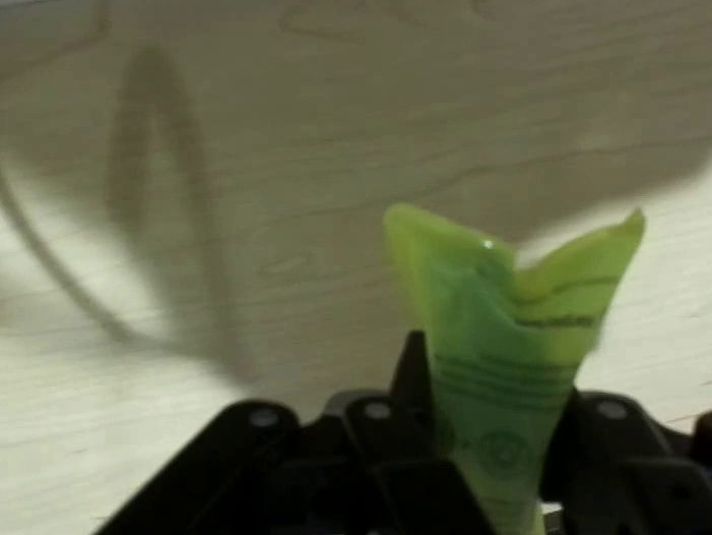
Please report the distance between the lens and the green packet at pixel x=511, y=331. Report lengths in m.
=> 0.141 meters
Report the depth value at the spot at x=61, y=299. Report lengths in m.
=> 0.249 meters
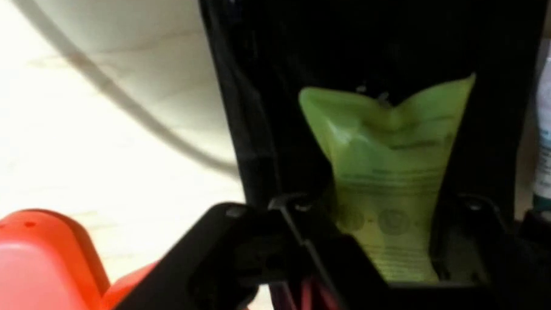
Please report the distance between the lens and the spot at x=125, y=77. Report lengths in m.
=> 0.152 meters
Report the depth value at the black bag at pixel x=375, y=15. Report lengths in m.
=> 0.136 meters
